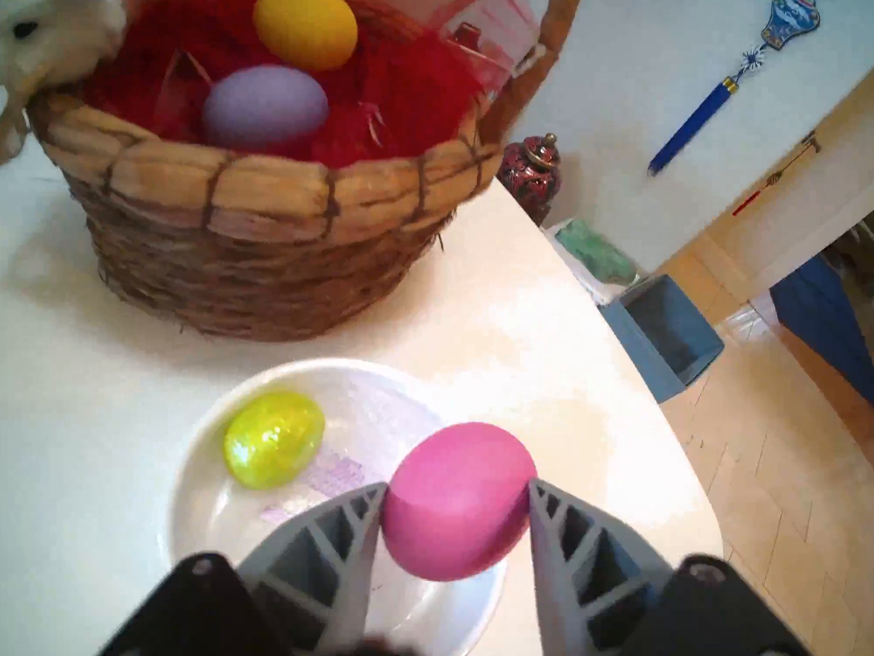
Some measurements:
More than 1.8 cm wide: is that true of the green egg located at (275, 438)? yes
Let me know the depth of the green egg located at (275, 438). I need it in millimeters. approx. 163 mm
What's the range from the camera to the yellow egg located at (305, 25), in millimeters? approx. 170 mm
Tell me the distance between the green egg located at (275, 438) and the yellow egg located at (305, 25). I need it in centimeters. approx. 18.5 cm
